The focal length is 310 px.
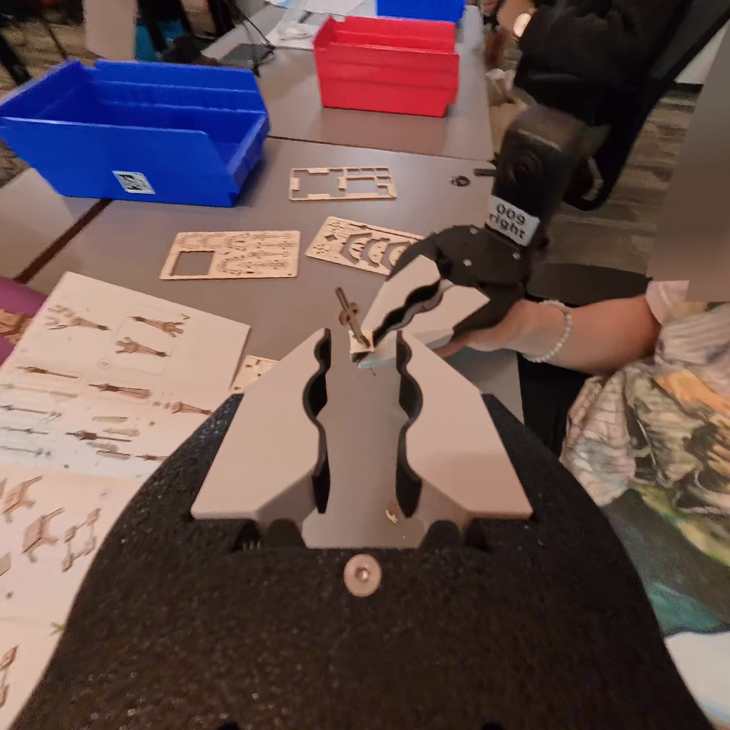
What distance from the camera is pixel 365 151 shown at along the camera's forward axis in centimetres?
55.4

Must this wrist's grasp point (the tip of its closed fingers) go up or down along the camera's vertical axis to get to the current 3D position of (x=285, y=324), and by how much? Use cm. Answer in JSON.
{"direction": "up", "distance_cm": 3.1}

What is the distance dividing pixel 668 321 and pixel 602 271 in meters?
0.199

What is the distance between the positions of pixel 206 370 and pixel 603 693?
32.1cm

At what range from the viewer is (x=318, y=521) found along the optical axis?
9.60 inches

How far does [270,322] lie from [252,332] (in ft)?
0.076

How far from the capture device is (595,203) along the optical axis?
103.5 centimetres

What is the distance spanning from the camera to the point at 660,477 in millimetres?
238

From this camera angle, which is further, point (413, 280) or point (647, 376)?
point (647, 376)

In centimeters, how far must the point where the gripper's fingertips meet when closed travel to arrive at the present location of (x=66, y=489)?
27.0

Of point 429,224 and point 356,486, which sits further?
point 429,224

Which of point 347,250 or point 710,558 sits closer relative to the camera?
point 710,558

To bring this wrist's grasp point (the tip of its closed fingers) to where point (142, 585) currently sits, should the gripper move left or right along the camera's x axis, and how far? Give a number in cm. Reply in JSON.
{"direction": "left", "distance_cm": 3.8}

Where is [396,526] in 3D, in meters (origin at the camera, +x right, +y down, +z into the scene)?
(0.025, 0.129, 0.244)

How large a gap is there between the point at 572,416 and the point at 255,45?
3.977 feet

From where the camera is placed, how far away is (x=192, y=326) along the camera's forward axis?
0.311 meters

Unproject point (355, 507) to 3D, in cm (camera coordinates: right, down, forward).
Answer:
(-0.8, 11.6, 25.0)

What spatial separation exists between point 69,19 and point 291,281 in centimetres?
550.7

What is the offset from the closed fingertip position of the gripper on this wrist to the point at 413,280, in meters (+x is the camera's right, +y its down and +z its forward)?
(0.035, -0.046, 0.065)

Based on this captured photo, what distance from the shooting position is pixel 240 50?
832 mm

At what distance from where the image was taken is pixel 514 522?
0.062 metres

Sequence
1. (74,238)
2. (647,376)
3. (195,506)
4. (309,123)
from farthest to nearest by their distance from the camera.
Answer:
(309,123)
(74,238)
(647,376)
(195,506)

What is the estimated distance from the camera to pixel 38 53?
108.28 inches

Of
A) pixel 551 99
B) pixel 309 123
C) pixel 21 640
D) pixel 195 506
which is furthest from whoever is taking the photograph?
pixel 551 99

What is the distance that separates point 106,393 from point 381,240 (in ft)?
1.158

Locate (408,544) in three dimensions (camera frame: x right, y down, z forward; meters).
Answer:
(0.034, 0.139, 0.238)

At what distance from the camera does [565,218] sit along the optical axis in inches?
66.52
